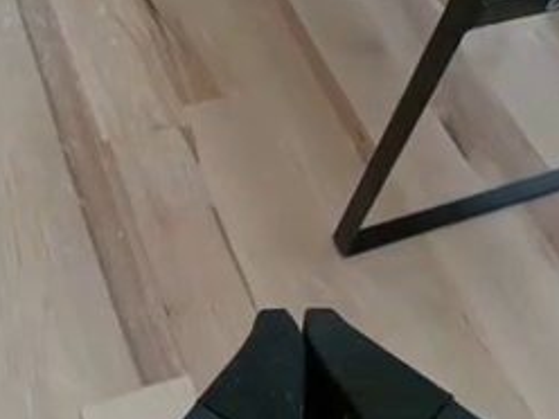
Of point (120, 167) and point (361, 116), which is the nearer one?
point (120, 167)

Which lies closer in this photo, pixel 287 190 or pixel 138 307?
pixel 138 307

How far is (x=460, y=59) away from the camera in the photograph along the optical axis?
1.418ft

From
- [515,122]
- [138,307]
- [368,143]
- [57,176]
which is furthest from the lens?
[515,122]

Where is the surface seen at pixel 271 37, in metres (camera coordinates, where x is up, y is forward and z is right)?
(0.095, 0.408, -0.005)

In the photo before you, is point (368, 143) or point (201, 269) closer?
point (201, 269)

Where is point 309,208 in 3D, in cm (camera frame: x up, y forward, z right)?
(0.0, 34.9, 1.4)

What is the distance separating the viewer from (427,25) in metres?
0.44

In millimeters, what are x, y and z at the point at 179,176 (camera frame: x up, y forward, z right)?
(15, 342, -47)

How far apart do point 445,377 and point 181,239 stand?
5.01 inches

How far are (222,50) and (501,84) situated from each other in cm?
16.2

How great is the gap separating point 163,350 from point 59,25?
18.9cm

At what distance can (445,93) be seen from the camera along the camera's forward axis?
1.356 ft

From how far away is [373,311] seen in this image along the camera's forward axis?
12.79 inches

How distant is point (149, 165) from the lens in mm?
342

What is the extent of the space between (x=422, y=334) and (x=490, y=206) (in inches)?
3.38

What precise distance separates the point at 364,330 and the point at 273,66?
15.5 cm

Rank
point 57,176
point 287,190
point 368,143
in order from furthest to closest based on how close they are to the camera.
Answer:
point 368,143
point 287,190
point 57,176

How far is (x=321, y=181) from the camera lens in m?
0.36

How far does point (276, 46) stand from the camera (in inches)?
15.96

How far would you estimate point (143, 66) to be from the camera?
1.234 feet

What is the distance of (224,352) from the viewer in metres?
0.30

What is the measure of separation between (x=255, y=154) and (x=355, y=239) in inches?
2.66
